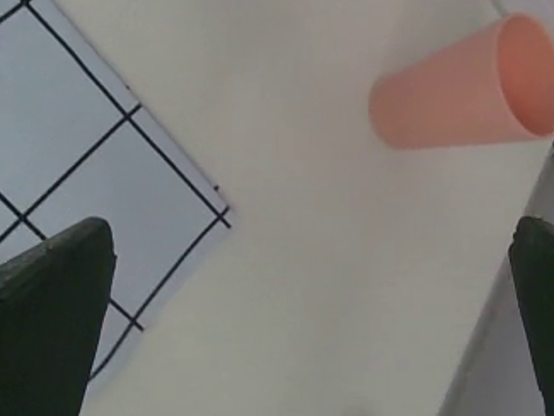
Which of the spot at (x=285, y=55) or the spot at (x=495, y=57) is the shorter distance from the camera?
The spot at (x=495, y=57)

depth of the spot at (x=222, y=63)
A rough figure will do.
Around 438 mm

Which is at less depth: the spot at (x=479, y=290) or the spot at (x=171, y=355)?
The spot at (x=171, y=355)

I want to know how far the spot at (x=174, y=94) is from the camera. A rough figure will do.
Around 415 mm

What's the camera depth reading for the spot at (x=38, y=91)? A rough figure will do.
Around 366 mm

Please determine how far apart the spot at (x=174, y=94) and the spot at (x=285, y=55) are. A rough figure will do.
Around 97 mm

